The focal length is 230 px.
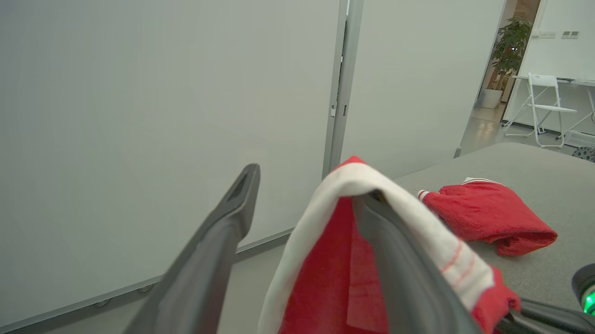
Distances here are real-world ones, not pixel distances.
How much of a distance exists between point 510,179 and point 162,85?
2.954ft

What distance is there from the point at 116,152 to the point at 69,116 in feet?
0.333

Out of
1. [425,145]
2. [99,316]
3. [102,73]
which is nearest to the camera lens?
[102,73]

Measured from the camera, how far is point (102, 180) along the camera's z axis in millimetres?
473

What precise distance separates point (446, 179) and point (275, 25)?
22.99 inches

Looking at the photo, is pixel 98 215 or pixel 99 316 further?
pixel 99 316

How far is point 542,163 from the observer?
0.731 metres

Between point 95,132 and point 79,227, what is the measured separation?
225mm

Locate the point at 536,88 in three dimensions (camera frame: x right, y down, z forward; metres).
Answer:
(3.048, -1.125, 2.720)

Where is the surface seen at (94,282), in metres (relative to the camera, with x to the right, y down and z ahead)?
(-0.521, 0.272, 0.546)

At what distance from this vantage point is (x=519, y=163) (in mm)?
720

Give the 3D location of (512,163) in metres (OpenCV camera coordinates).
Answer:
(0.708, -0.041, 0.719)

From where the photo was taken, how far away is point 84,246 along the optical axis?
0.502 metres

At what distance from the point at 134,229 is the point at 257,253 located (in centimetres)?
40.5

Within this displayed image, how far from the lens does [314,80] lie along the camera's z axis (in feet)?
2.088

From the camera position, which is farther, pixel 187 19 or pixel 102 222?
pixel 102 222

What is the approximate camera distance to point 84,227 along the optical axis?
0.488 m

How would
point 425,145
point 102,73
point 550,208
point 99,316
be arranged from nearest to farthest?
point 102,73 < point 550,208 < point 99,316 < point 425,145

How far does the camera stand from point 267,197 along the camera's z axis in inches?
28.43

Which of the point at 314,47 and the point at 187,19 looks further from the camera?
the point at 314,47

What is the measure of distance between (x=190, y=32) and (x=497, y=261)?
691mm

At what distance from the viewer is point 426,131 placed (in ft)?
3.404

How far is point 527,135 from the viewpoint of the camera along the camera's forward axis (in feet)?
9.388
